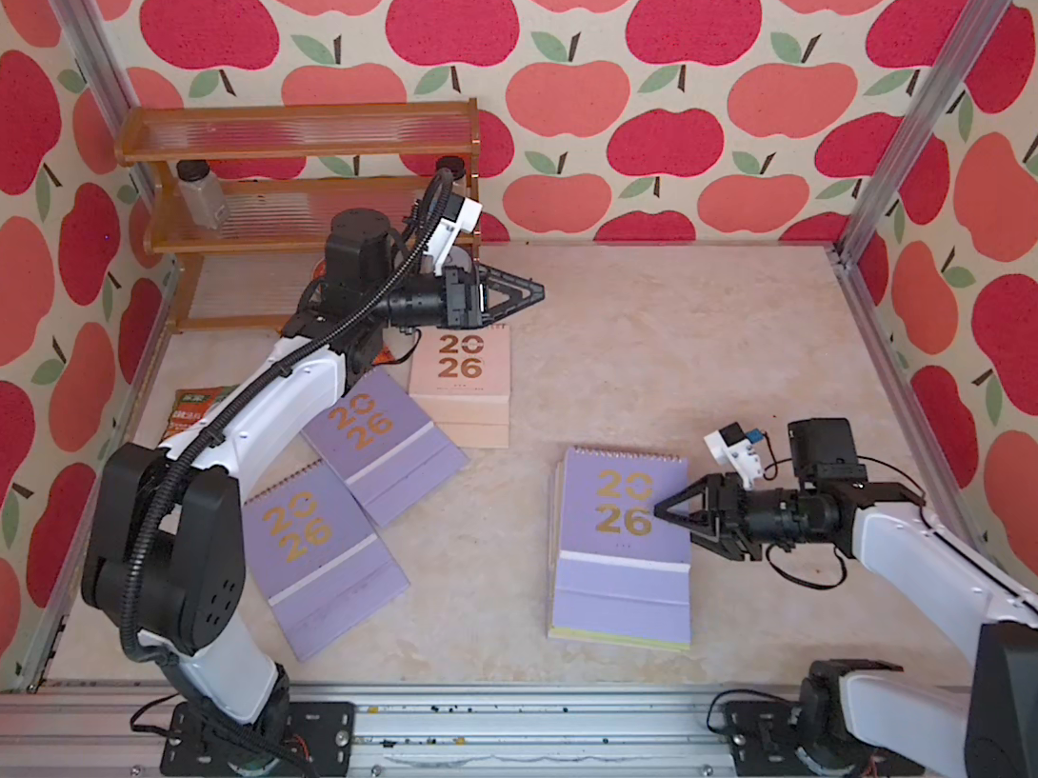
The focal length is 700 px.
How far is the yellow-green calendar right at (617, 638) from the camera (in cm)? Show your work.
Physical size ≈ 16.3 cm
Edge pixels: (545, 631), (689, 646)
Apparent size = sqrt((689 - 545)^2 + (646 - 631)^2) = 145 px
Depth = focal length * physical size / apparent size = 700 * 16.3 / 145 = 78.7 cm
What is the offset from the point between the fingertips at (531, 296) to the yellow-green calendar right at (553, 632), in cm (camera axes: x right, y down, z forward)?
2.8, 38.3, 3.4
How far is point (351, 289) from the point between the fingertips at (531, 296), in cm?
20.2
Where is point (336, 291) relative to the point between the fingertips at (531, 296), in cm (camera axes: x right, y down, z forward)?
-19.6, -0.3, -8.4
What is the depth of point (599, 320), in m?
1.130
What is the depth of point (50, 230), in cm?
89.2
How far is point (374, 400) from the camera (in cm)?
101.9
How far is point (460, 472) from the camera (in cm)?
96.0
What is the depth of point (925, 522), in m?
0.589
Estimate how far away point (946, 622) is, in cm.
51.9
